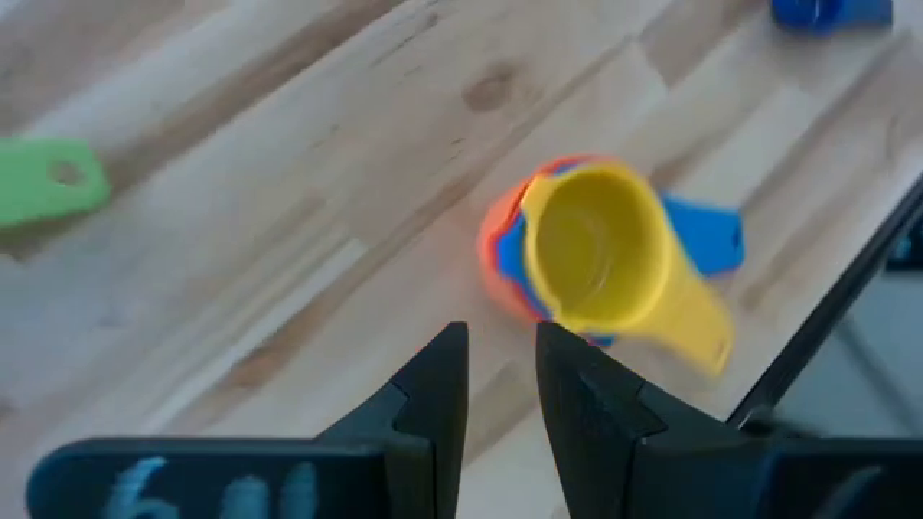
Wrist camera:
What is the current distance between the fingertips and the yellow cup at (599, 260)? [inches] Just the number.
5.5
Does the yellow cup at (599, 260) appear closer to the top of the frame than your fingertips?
yes
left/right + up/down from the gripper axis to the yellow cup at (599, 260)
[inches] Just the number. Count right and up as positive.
[2.3, -0.9]
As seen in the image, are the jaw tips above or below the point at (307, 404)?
above
